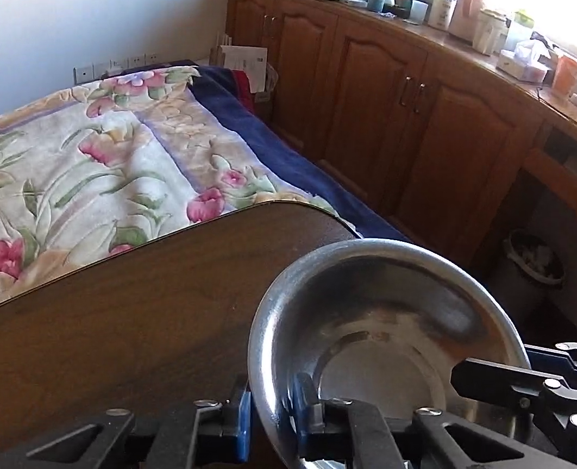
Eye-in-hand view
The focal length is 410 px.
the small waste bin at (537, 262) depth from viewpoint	1151 mm
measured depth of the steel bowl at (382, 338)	197 mm
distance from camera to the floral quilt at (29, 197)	636 mm
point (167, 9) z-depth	1544 mm
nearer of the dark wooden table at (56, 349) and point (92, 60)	the dark wooden table at (56, 349)
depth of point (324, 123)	1449 mm
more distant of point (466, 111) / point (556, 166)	point (466, 111)
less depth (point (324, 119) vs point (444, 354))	point (444, 354)
